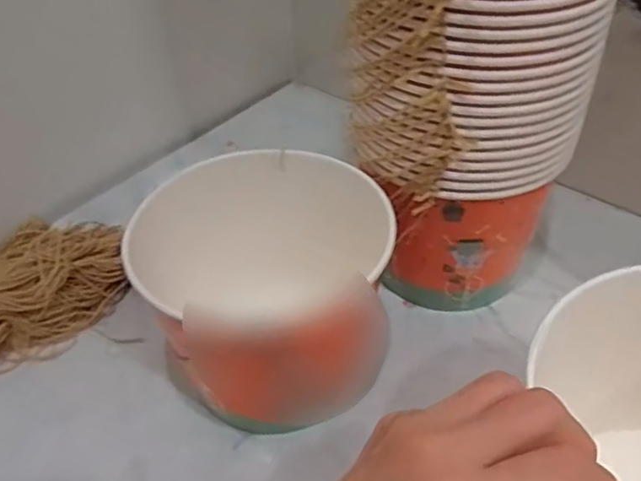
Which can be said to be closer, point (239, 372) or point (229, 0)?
point (239, 372)

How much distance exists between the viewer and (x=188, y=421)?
1.462ft

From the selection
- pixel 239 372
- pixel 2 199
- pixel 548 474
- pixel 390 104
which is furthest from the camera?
pixel 2 199

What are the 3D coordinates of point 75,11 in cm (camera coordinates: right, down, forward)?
(-19.0, -17.8, 49.5)

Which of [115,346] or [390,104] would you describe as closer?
[390,104]

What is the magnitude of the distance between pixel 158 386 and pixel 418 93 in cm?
28.4

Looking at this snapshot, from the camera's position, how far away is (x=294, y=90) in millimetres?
757

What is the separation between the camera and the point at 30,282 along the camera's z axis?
19.70 inches

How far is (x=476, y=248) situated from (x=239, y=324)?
0.589ft

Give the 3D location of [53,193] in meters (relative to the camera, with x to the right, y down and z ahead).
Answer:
(-0.251, -0.044, 0.604)

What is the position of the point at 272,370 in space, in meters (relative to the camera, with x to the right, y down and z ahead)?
(-0.033, 0.091, 0.439)

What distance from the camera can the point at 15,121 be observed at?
1.608ft

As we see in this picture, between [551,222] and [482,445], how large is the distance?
15.62 inches

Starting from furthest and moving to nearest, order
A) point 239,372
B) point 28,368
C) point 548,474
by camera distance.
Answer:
1. point 28,368
2. point 239,372
3. point 548,474

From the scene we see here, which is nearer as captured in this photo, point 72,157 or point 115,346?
point 115,346

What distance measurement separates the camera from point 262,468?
415 millimetres

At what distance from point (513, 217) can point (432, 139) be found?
0.101 meters

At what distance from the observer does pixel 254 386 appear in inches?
17.13

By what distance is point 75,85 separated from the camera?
1.734 feet

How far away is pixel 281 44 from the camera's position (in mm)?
752

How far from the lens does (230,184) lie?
0.439 m

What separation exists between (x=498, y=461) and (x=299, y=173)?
270 millimetres
